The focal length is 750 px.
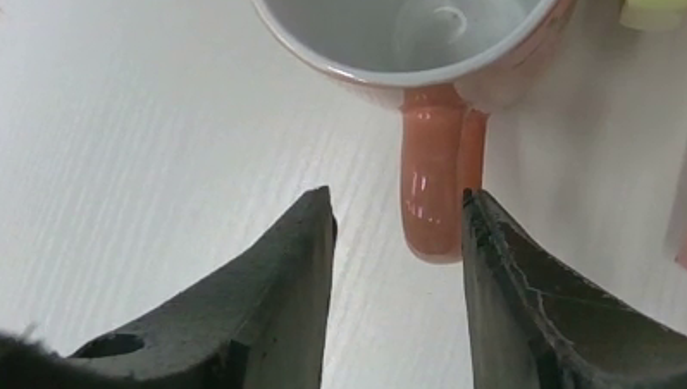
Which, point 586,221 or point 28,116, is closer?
point 586,221

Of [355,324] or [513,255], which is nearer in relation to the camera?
[513,255]

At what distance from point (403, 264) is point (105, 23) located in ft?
0.517

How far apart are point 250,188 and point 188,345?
0.205 m

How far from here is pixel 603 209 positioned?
0.792 feet

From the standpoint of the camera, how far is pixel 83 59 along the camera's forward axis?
12.08 inches

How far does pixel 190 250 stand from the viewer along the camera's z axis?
0.929ft

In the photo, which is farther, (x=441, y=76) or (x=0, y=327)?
(x=0, y=327)

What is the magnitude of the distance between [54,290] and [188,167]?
70 millimetres

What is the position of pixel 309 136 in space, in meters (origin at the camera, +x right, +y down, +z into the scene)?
(-0.012, -0.022, 0.275)

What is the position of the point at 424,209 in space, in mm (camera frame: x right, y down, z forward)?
(20, 3, 180)

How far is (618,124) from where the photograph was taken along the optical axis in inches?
9.55

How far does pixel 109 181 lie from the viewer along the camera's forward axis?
29.7 centimetres

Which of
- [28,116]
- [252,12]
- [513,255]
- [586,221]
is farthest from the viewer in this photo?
[28,116]

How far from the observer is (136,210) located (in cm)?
29.2

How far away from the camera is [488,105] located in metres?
0.194

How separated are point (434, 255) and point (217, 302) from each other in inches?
3.97

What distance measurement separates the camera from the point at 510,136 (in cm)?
25.3

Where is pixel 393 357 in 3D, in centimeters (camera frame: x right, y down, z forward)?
(1.7, 5.4, 25.7)

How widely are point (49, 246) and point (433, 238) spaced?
181 millimetres

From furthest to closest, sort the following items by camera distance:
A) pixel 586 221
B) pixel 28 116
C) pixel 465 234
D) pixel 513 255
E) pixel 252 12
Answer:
pixel 28 116 > pixel 252 12 > pixel 586 221 > pixel 465 234 > pixel 513 255

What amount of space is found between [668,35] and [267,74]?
5.72 inches

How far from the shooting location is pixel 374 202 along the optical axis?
26.5 cm
